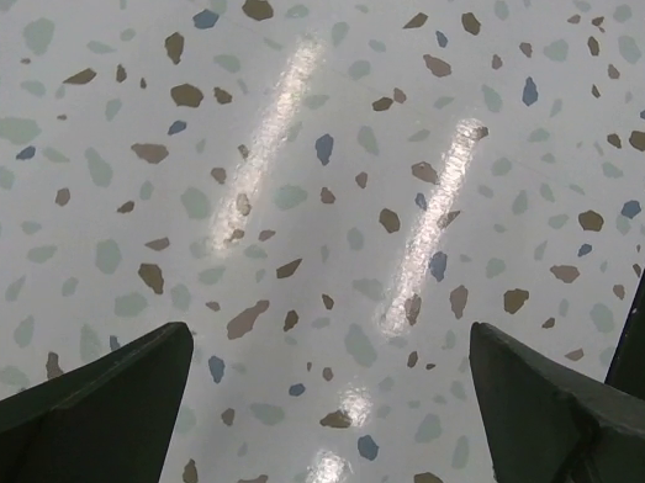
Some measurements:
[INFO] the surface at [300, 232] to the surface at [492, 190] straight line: 5 in
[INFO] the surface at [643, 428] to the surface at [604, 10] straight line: 14 in
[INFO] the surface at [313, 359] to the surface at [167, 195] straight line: 5 in
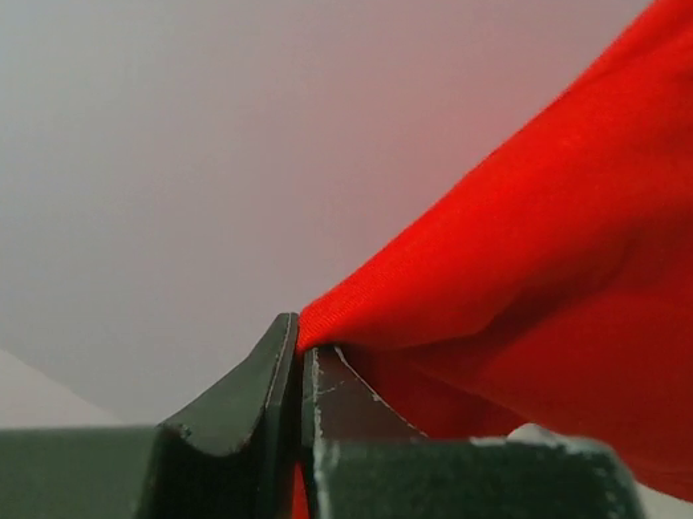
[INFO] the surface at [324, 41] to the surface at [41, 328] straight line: 15 in
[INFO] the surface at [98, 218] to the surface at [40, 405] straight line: 8 in
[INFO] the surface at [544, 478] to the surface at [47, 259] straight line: 20 in
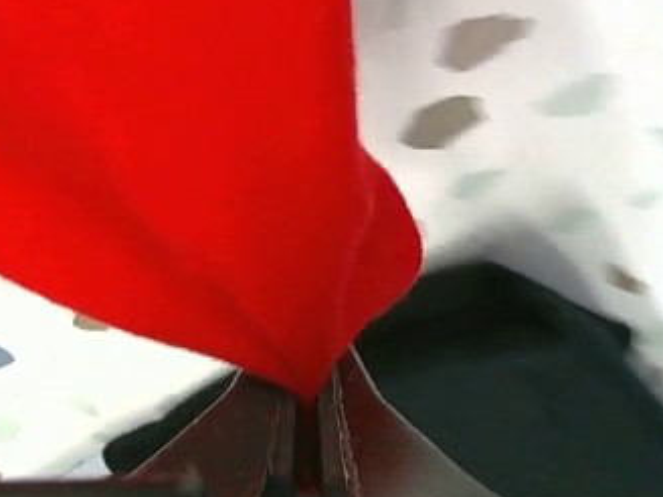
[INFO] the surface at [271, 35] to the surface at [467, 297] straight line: 4 in
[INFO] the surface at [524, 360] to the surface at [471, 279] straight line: 1 in
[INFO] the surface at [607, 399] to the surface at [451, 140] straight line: 3 in
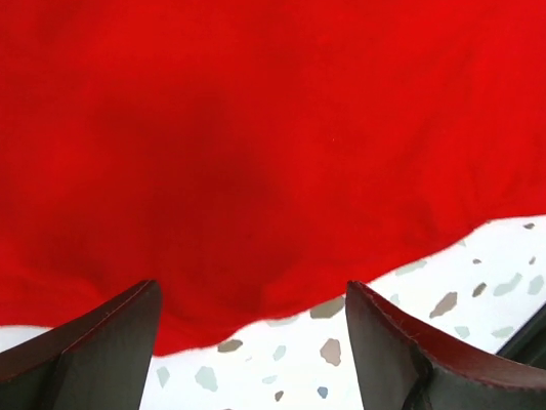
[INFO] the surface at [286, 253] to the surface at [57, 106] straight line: 5 in
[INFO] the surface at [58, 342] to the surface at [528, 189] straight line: 9 in
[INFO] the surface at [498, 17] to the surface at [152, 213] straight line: 7 in
